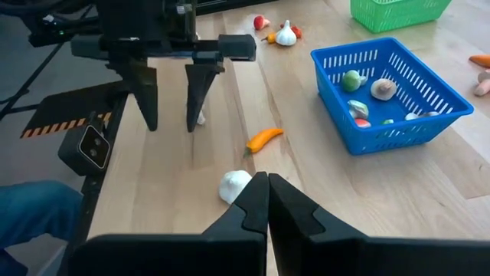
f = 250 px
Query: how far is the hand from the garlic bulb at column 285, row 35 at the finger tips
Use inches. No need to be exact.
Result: 15
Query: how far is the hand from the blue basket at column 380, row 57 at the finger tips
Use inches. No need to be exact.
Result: 12
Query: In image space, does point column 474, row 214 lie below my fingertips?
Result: yes
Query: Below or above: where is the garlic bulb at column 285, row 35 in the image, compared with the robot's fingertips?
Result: above
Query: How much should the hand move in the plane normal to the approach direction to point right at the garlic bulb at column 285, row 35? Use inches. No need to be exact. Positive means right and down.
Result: [2, -3]
